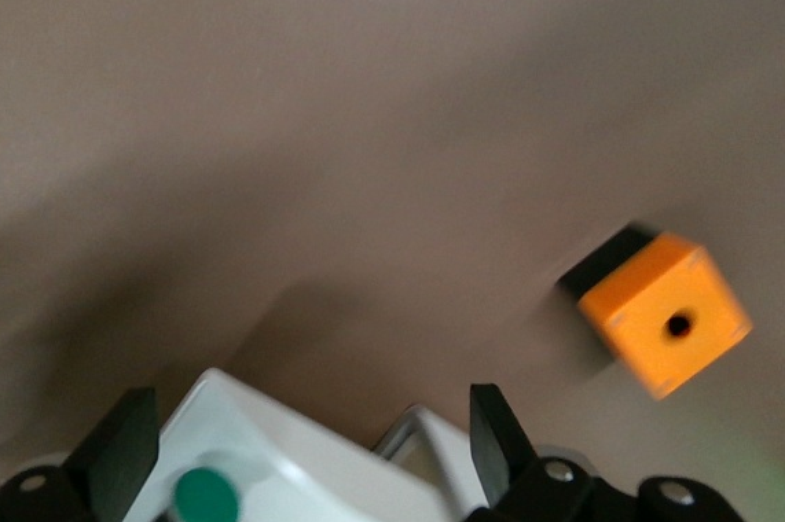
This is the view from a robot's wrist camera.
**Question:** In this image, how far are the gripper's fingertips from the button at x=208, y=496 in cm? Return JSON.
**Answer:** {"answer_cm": 15.9}

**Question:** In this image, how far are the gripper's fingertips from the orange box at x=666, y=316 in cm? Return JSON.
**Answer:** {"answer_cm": 27.3}

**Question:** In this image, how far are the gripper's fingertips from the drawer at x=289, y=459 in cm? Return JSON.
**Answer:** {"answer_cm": 13.6}

